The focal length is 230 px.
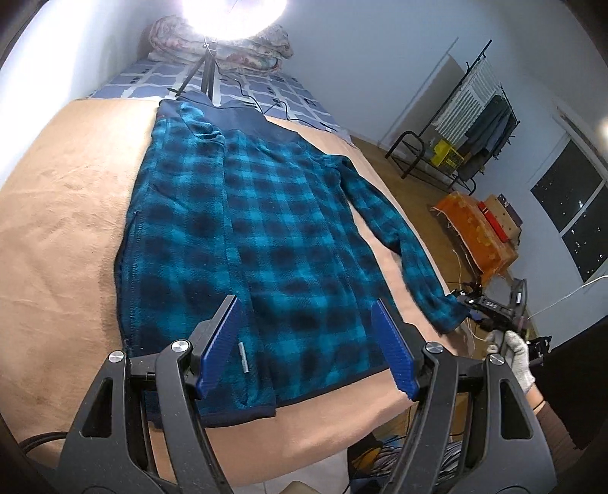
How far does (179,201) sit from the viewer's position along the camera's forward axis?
10.42 inches

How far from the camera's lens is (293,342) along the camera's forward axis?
236 mm

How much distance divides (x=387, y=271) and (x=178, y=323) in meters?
0.36

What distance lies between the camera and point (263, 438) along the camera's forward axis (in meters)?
0.17

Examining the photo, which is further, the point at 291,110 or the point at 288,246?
the point at 291,110

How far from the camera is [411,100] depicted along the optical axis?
5.785ft

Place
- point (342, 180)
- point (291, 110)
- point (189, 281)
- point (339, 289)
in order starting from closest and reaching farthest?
point (189, 281), point (339, 289), point (342, 180), point (291, 110)

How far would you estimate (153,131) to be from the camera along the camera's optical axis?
322 millimetres

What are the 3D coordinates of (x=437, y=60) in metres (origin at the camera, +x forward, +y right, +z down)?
(1.405, 1.200, -1.639)

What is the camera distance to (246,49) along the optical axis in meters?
0.75

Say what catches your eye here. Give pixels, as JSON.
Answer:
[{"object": "glove", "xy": [518, 357]}, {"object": "ring light", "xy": [231, 15]}]

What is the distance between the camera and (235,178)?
36.4 cm

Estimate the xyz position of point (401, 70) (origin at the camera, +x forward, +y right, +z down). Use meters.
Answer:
(1.490, 0.821, -1.450)

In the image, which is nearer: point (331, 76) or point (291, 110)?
point (291, 110)

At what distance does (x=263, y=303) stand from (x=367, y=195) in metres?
0.37

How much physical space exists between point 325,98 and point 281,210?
1651mm

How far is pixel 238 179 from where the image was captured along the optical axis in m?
0.37

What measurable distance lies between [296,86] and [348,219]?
3.849ft
